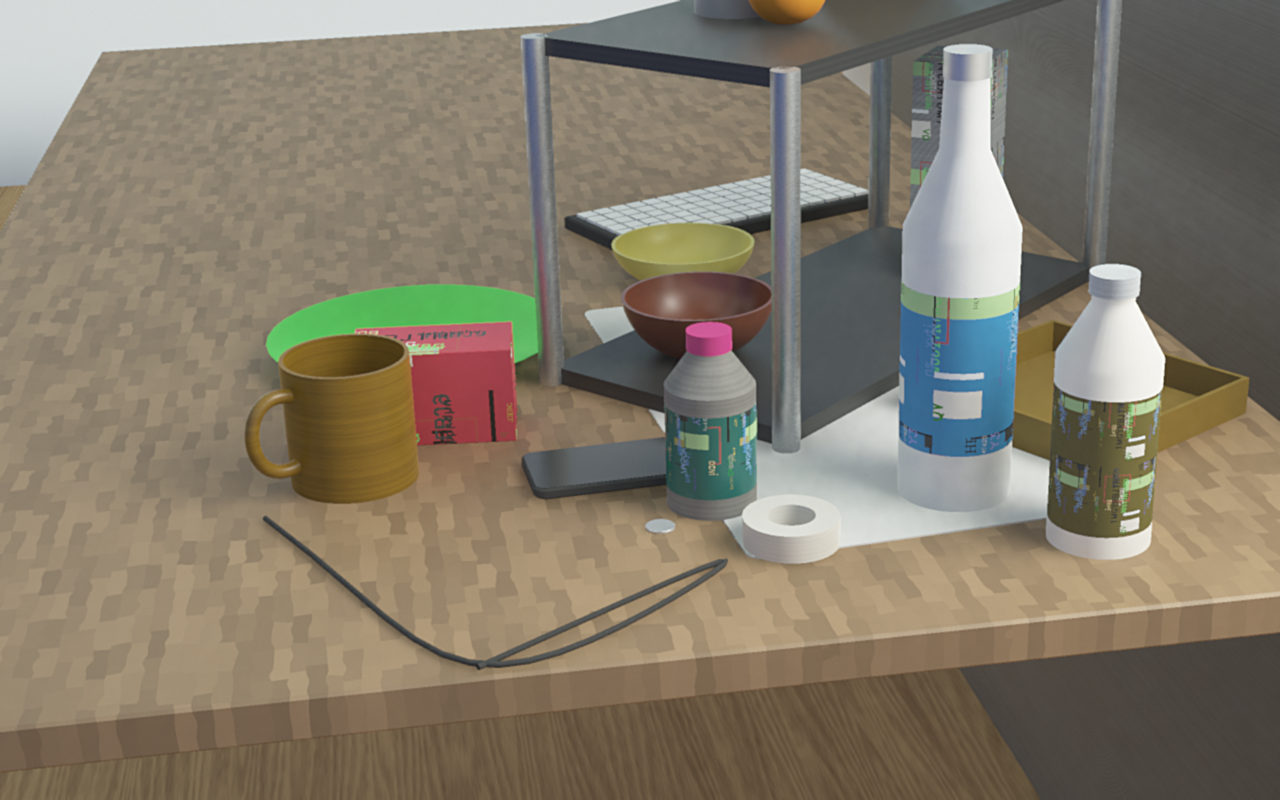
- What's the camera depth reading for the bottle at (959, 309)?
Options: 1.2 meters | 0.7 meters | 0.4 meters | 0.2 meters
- 1.2 meters
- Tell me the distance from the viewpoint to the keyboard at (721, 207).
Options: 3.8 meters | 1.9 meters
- 1.9 meters
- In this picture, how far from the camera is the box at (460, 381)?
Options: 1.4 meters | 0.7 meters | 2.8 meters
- 1.4 meters
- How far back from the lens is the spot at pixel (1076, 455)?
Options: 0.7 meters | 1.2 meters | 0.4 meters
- 1.2 meters
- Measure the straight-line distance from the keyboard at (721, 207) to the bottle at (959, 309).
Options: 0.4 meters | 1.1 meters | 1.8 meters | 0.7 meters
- 0.7 meters
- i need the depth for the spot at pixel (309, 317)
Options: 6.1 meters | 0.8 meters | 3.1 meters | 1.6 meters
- 1.6 meters
